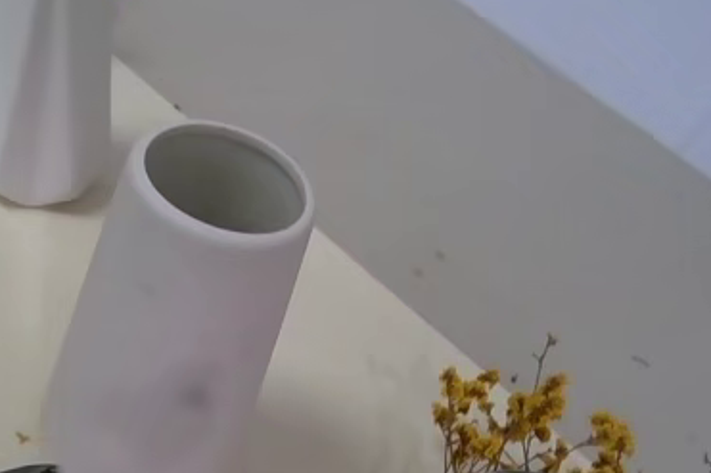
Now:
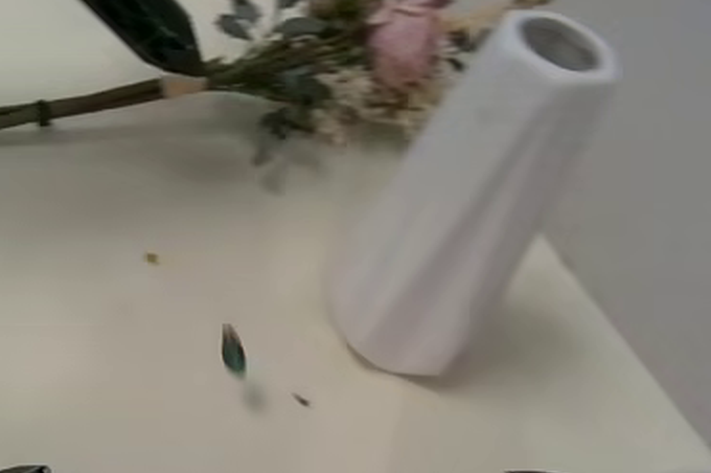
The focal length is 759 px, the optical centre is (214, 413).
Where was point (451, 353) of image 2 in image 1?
[75, 175]
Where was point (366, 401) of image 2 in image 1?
[15, 235]
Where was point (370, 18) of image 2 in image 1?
out of view
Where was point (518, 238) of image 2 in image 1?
[89, 48]
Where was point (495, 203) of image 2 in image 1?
[56, 15]
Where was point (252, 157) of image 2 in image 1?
out of view
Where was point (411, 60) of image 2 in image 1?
out of view
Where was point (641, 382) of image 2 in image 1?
hidden
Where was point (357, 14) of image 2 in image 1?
out of view
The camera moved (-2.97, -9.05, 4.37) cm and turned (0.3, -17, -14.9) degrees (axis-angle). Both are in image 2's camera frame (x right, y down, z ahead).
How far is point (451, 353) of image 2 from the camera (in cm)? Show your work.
In image 1: (75, 175)
Lens distortion: small
Corrected for the turn = (75, 175) rotated by (-0.3, 17, 14.9) degrees = (365, 180)
Shift in y = 180 - 353 = -173 px
Pixels from centre = 180 - 413 = -233 px
Depth = (focal length * move down - pixels from centre * move ahead) / shift = (759 * (-9.05) - (-233) * 4.37) / (-173) = (-6868.95 - (-1018.21)) / (-173) = -5850.74 / (-173) = 33.8 cm
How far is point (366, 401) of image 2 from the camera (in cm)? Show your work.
In image 1: (15, 235)
Lens distortion: small
Corrected for the turn = (15, 235) rotated by (-0.3, 17, 14.9) degrees = (292, 228)
Shift in y = 228 - 401 = -173 px
Pixels from centre = 228 - 413 = -185 px
Depth = (focal length * move down - pixels from centre * move ahead) / shift = (759 * (-9.05) - (-185) * 4.37) / (-173) = (-6868.95 - (-808.45)) / (-173) = -6060.5 / (-173) = 35.0 cm
